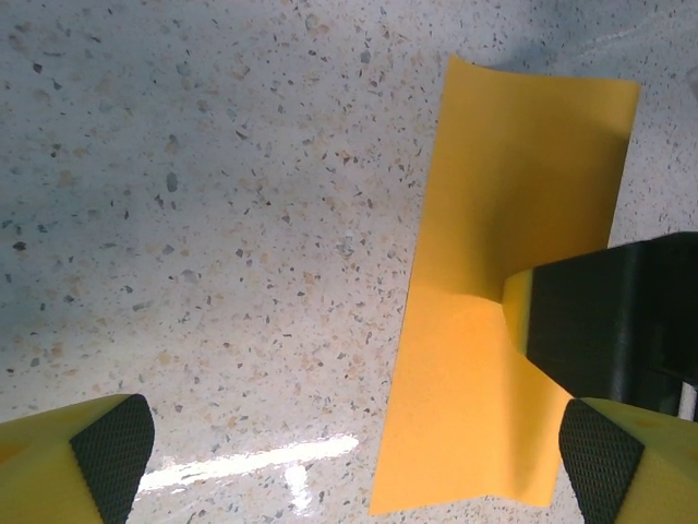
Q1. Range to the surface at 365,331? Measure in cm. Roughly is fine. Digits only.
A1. 17

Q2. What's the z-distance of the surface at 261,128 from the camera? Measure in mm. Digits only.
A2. 139

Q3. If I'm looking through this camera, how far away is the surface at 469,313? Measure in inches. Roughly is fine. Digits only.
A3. 8

